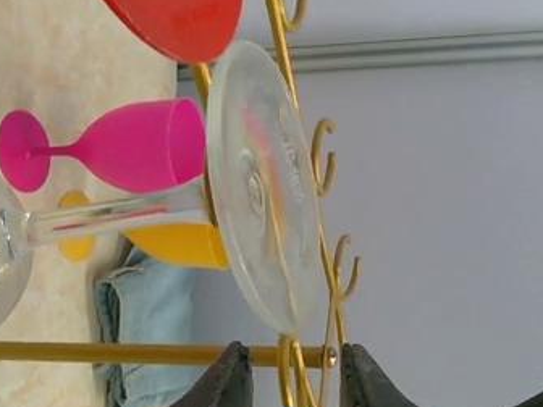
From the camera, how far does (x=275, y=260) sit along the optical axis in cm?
15.9

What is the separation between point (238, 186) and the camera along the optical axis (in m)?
0.140

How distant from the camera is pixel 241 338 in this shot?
89.0 cm

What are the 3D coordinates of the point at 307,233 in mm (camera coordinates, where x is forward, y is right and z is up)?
(183, 11, -9)

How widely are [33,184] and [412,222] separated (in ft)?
1.614

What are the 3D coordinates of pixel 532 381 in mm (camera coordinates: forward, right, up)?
(792, 342, -233)

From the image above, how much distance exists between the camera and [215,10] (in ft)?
0.416

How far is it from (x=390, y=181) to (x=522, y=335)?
27.1 centimetres

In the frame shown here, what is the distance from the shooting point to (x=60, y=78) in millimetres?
659

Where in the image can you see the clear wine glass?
(101, 212)

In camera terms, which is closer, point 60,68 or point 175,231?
point 175,231

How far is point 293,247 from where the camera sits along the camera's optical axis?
17.2 cm

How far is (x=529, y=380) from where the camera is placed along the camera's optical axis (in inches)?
31.22

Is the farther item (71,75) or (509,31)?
(509,31)

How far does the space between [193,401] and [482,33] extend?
0.839 m

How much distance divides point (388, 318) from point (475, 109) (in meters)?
0.307

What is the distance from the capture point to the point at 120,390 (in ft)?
2.303

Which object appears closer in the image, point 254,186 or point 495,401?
point 254,186
